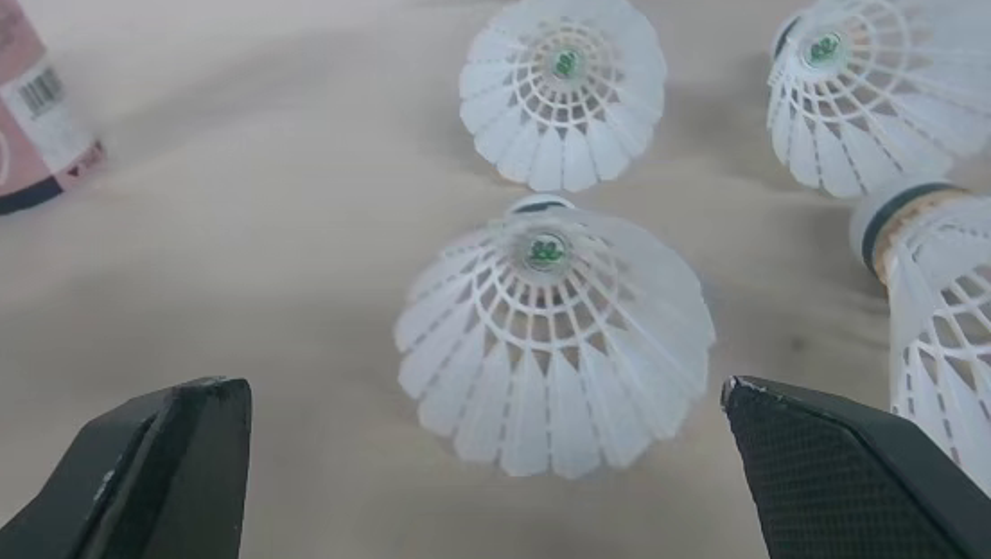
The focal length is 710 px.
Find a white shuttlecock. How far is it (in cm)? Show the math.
Position in the image: (562, 79)
Opposite edges: (496, 163), (635, 11)
Apparent span = √((635 − 496)² + (163 − 11)²) = 206 px
True span ≈ 6.5 cm
Distance from the camera = focal length × true span ÷ apparent span = 710 × 6.5 ÷ 206 = 22.4 cm
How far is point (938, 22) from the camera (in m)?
0.187
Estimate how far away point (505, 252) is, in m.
0.186
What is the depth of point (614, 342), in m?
0.167
